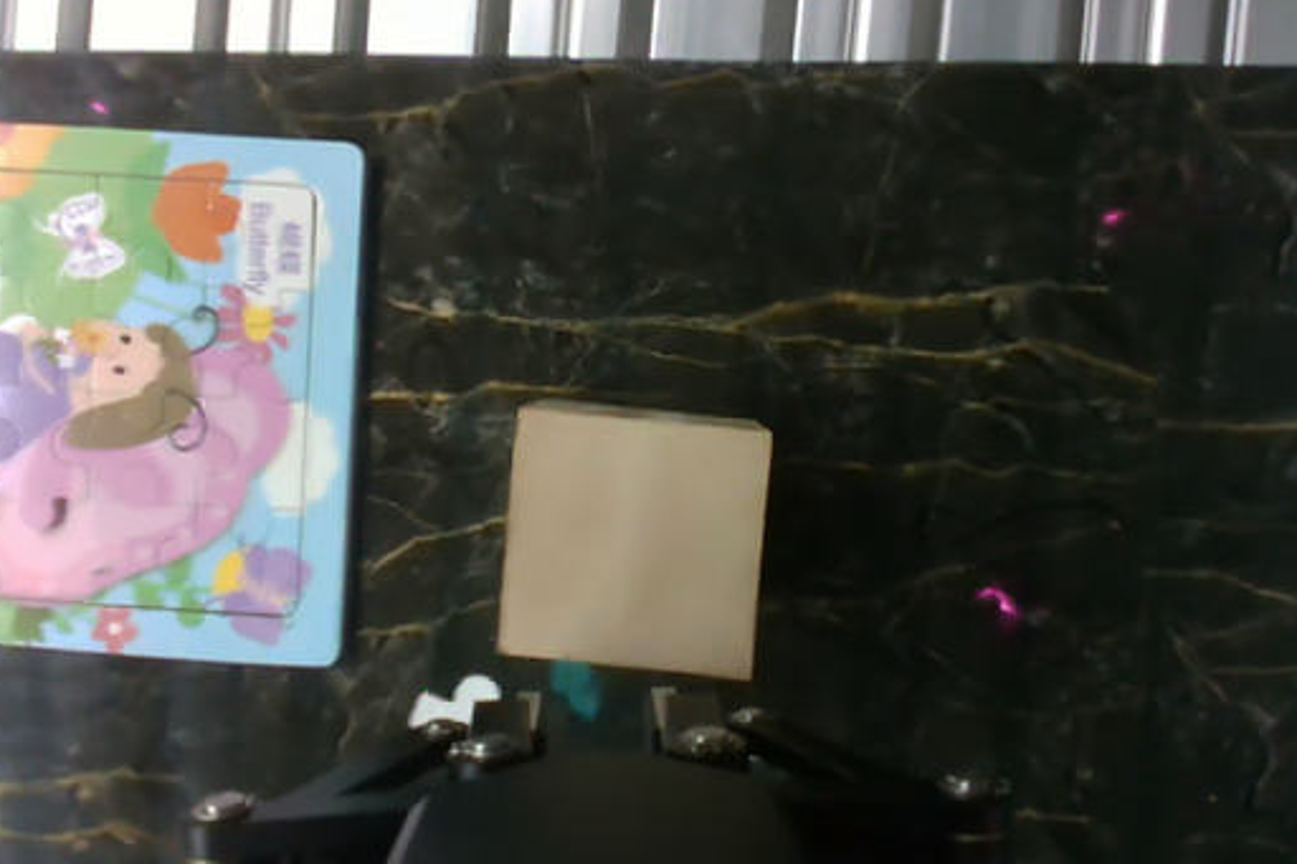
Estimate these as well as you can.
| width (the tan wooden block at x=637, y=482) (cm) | 5.8 |
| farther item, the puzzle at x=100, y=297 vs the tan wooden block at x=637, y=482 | puzzle |
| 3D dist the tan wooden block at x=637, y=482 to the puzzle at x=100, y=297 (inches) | 6.7 |
